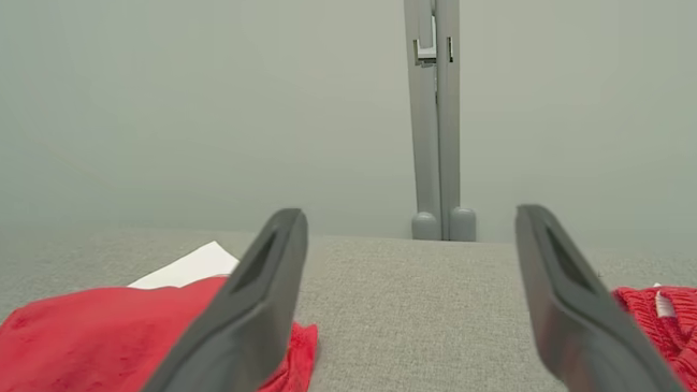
[INFO] depth to the spot at [462, 310]: 38 centimetres
[INFO] depth reading for the spot at [532, 76]: 69 centimetres
[INFO] the spot at [372, 64] range from camera: 72 centimetres
[INFO] the spot at [462, 310] to the spot at [2, 78] straight line: 86 centimetres
[INFO] the spot at [418, 206] ↔ the spot at [532, 76] distance: 25 centimetres
[INFO] the spot at [278, 175] z-depth: 83 centimetres
[INFO] camera-nearest of the spot at [2, 78] and the spot at [632, 5]: the spot at [632, 5]
[INFO] the spot at [418, 206] depth (from camera): 80 centimetres
